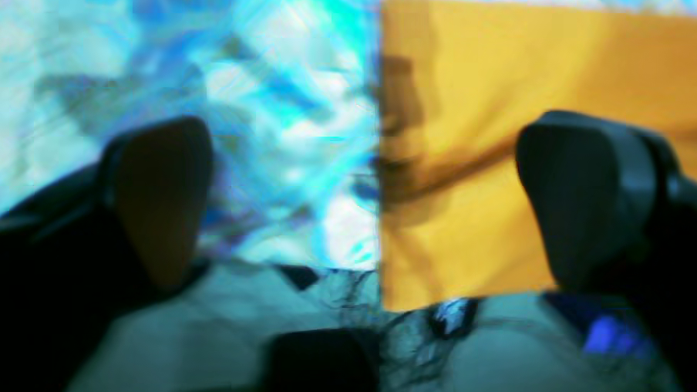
How far away does the surface at x=463, y=42 sit from the point where this was shot?
(A) 13.1 centimeters
(B) 22.1 centimeters
(C) 37.1 centimeters
-> (B) 22.1 centimeters
How far away from the viewer does the surface at x=528, y=32 sit?
(A) 4.6 centimeters
(B) 22.0 centimeters
(C) 10.1 centimeters
(D) 2.1 centimeters
-> (B) 22.0 centimeters
How far does the surface at x=99, y=13 lie from the point of view of this shot?
(A) 40.6 centimeters
(B) 21.2 centimeters
(C) 11.1 centimeters
(D) 5.8 centimeters
-> (B) 21.2 centimeters
Compute the depth of the surface at x=639, y=1 in camera coordinates.
(A) 11.5 centimeters
(B) 21.8 centimeters
-> (B) 21.8 centimeters
I want to know how far the surface at x=30, y=46 is from the camera.
(A) 21.4 centimeters
(B) 52.1 centimeters
(C) 33.4 centimeters
-> (A) 21.4 centimeters
Where along the depth axis is the surface at x=230, y=207, counting from the camera?
(A) 36.9 centimeters
(B) 14.7 centimeters
(C) 23.3 centimeters
-> (C) 23.3 centimeters
The surface at x=501, y=106 is how far from the camera?
(A) 8.0 centimeters
(B) 22.8 centimeters
(C) 13.5 centimeters
-> (B) 22.8 centimeters
